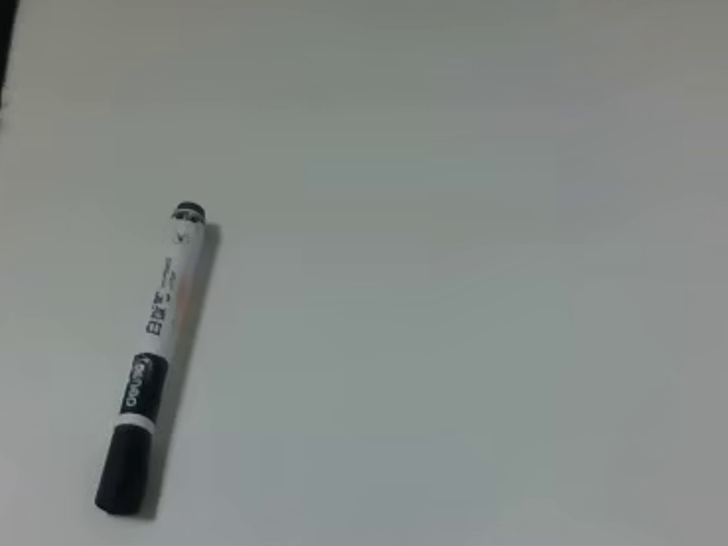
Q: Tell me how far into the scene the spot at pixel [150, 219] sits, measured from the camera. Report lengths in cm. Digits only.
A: 51.2
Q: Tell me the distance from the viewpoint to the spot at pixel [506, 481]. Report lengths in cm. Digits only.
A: 43.9
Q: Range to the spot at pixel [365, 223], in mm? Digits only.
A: 512
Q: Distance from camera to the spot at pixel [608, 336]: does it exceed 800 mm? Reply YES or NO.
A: NO
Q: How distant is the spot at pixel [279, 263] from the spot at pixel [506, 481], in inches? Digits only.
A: 5.3
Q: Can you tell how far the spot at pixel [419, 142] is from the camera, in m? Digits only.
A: 0.541
